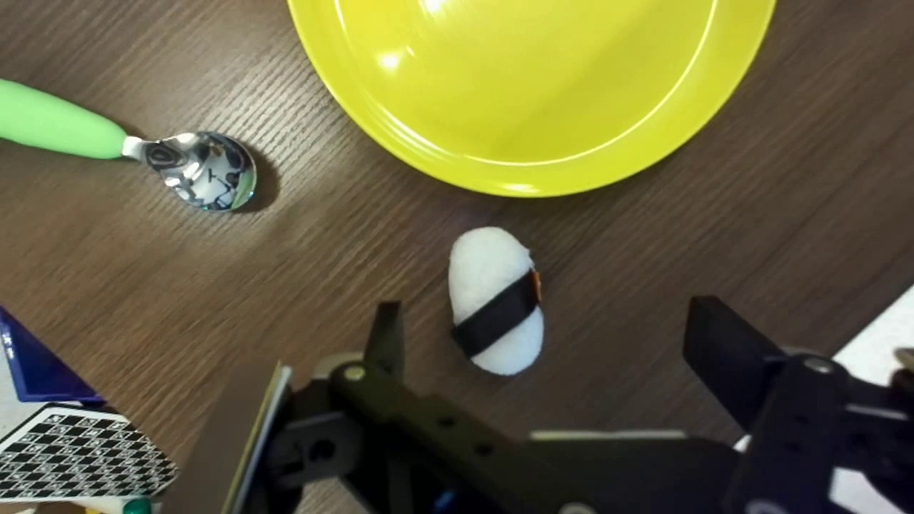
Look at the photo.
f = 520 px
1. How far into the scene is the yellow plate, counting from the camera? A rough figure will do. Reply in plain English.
The depth is 0.20 m.
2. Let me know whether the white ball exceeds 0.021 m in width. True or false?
true
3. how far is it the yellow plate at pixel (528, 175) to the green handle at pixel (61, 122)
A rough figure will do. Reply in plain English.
Close to 0.17 m.
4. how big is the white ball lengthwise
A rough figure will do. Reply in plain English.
0.06 m end to end.
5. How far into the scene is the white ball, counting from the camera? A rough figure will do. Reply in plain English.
0.19 m or so.
